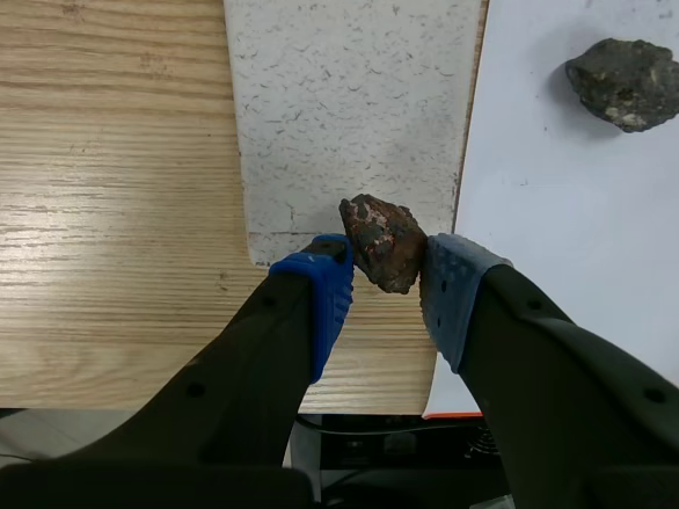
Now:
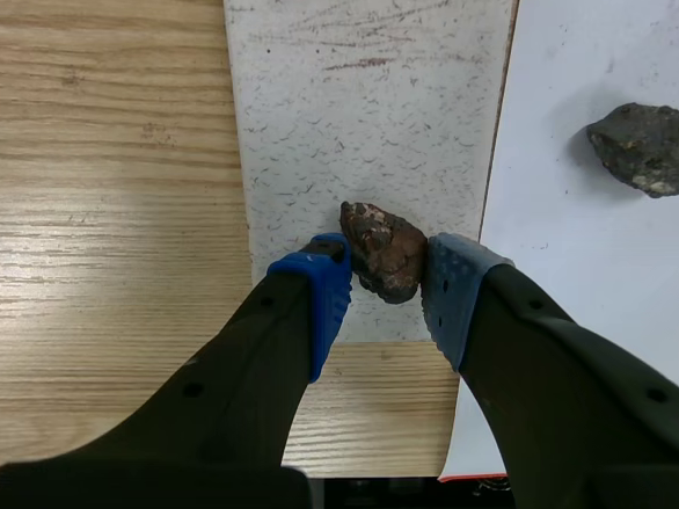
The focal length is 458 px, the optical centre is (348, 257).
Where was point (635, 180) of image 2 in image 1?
[608, 112]
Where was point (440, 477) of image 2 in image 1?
[424, 414]
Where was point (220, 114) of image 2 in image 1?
[214, 44]
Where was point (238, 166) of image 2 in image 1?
[230, 96]
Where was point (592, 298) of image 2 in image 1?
[570, 237]
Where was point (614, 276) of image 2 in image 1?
[592, 215]
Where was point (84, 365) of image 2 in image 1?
[85, 295]
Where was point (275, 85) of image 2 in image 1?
[264, 11]
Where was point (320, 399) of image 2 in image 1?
hidden
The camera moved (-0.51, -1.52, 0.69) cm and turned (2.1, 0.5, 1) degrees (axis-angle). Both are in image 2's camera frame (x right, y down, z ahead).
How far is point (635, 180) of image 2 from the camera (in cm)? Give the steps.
Same point in image 1: (608, 112)
Lens distortion: small
With the camera's turn undone = (608, 112) rotated by (-2.1, -0.5, -1) degrees = (598, 127)
Disparity in y = 127 - 180 = -53 px
Pixels from centre = 127 - 257 = -130 px
Depth = (focal length · move down - pixels from centre · move ahead) / disparity = (458 · (-1.52) - (-130) · 0.69) / (-53) = (-696.16 - (-89.7)) / (-53) = -606.46 / (-53) = 11.4 cm
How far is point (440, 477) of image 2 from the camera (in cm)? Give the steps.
Same point in image 1: (424, 414)
Lens distortion: small
With the camera's turn undone = (424, 414) rotated by (-2.1, -0.5, -1) degrees = (424, 431)
Disparity in y = 431 - 477 = -46 px
Pixels from centre = 431 - 257 = 174 px
Depth = (focal length · move down - pixels from centre · move ahead) / disparity = (458 · (-1.52) - 174 · 0.69) / (-46) = (-696.16 - 120.06) / (-46) = -816.22 / (-46) = 17.7 cm
